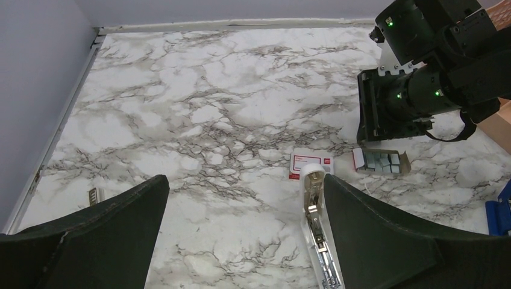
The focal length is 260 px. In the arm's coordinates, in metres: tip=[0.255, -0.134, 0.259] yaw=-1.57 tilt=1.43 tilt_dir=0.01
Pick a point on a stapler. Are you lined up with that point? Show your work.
Stapler: at (316, 220)
Where the gripper would land if lowered vertically: (254, 256)
Error right in the image ~ 0.081 m
Error up in the image ~ 0.038 m
Image right, in the arm's axes = (cos(yaw), sin(yaw)) = (cos(-1.57), sin(-1.57)) = (0.001, -1.000)
Image up, in the arm's axes = (-sin(yaw), cos(yaw)) = (1.000, 0.001)
Move = error right * image right + error up * image up = 0.081 * (0.001, -1.000) + 0.038 * (1.000, 0.001) = (0.038, -0.081) m
Goal = tip + move = (0.255, -0.134) + (0.038, -0.081) = (0.293, -0.215) m
Length of the move = sqrt(0.038**2 + (-0.081)**2) = 0.089 m
Lined up (within 0.02 m)? 0.089 >= 0.02, so no
